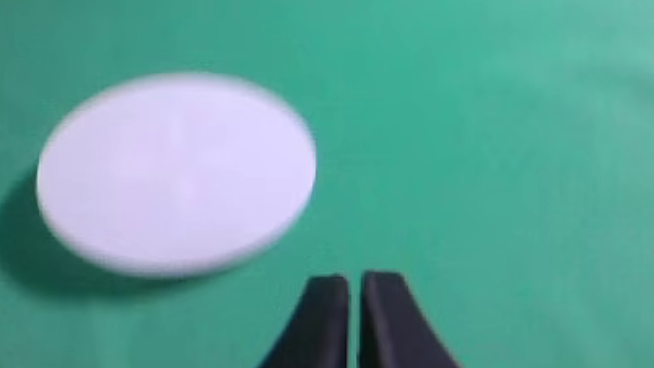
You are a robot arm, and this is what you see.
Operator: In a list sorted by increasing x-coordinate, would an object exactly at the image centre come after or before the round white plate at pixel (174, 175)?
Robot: after
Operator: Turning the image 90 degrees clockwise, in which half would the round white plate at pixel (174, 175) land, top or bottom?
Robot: top
